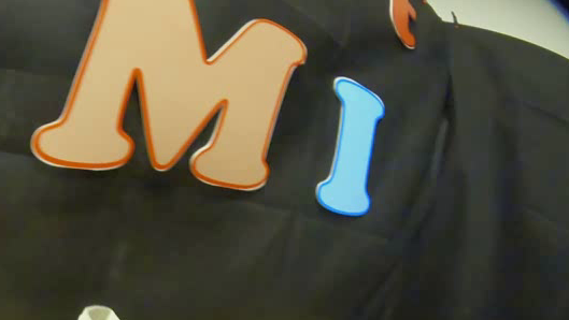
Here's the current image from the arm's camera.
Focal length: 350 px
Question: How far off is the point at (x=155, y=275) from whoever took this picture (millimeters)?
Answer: approx. 406 millimeters

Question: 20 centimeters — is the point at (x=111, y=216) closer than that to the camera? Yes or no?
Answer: no

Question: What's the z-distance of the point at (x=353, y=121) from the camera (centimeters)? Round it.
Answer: approx. 61 centimeters

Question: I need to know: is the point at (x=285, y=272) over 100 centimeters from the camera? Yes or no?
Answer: no

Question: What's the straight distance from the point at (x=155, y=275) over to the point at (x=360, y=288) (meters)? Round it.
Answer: approx. 0.50 meters

